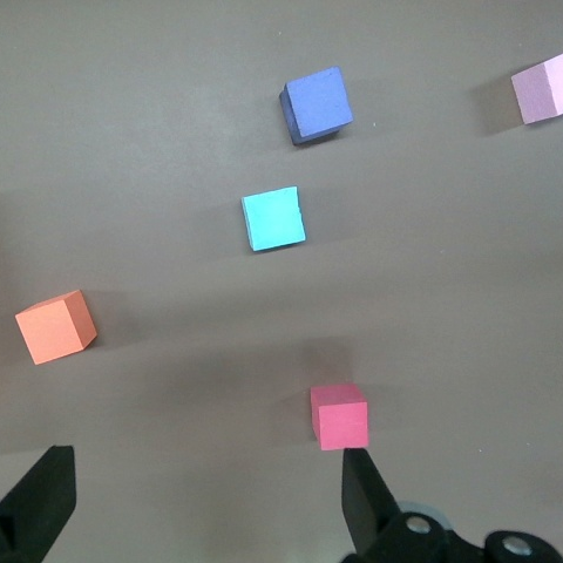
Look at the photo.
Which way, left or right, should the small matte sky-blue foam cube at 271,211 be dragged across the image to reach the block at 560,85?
Right
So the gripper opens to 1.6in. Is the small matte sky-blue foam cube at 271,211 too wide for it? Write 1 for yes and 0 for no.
1
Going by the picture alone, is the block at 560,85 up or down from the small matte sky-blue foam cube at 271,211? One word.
Up
